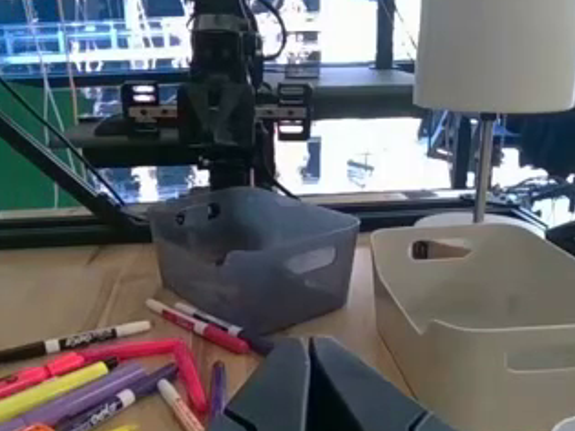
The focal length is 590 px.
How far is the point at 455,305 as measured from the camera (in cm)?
53.5

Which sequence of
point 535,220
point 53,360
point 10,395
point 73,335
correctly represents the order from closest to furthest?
point 10,395 < point 53,360 < point 73,335 < point 535,220

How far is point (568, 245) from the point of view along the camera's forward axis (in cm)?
66.6

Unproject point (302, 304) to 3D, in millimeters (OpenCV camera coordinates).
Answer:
(12, 78, 516)

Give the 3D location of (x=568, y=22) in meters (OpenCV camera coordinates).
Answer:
(0.247, -0.169, 0.547)

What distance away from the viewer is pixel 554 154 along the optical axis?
2869 millimetres

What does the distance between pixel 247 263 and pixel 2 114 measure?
1.318 feet

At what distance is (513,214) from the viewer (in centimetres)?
76.5

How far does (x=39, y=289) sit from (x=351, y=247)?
329mm

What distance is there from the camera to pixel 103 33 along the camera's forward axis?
3.20 m

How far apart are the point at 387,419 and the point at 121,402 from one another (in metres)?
0.36

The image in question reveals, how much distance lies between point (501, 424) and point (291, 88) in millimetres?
348

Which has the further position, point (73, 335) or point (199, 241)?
point (199, 241)

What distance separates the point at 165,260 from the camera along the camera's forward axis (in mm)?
581

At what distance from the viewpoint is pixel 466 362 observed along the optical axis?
13.65 inches

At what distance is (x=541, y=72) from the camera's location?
0.55 metres

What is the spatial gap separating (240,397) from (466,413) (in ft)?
1.04

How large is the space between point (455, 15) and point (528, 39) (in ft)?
0.22

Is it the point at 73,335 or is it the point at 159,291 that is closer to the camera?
the point at 73,335

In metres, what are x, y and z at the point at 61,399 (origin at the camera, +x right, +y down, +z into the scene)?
(-0.156, 0.126, 0.392)

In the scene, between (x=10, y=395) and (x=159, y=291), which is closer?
(x=10, y=395)

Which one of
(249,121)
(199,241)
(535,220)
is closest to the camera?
(249,121)

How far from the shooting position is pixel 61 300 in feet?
1.90
